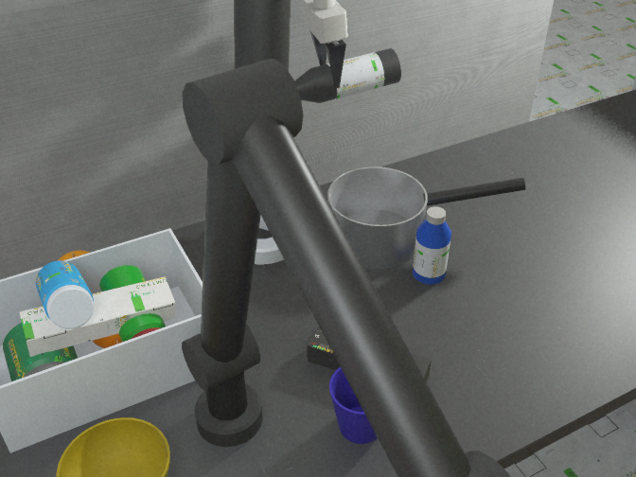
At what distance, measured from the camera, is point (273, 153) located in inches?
22.30

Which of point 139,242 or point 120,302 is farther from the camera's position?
point 139,242

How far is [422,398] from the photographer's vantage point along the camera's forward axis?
53.4cm

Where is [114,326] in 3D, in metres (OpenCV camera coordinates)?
(-0.275, 0.119, 1.010)

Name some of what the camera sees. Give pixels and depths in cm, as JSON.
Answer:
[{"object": "bottle", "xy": [432, 247], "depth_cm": 116.3}, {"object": "box", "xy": [102, 317], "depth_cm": 99.6}, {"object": "jar", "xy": [64, 294], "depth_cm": 94.7}]

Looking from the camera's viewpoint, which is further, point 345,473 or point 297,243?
point 345,473

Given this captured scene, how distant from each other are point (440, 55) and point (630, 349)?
3.260 ft

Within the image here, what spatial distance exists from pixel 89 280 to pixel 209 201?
0.524 meters

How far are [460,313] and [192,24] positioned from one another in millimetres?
803

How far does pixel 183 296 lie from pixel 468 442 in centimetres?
50.4

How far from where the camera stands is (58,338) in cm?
97.9

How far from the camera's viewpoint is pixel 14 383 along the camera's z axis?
0.912 meters

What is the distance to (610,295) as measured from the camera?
1189mm

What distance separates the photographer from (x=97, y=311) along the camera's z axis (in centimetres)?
100.0

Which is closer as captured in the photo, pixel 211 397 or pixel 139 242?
pixel 211 397

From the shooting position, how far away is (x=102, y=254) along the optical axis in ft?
3.625

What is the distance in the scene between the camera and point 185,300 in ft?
3.890

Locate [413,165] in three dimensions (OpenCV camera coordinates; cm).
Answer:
(19.3, -14.9, 148.6)
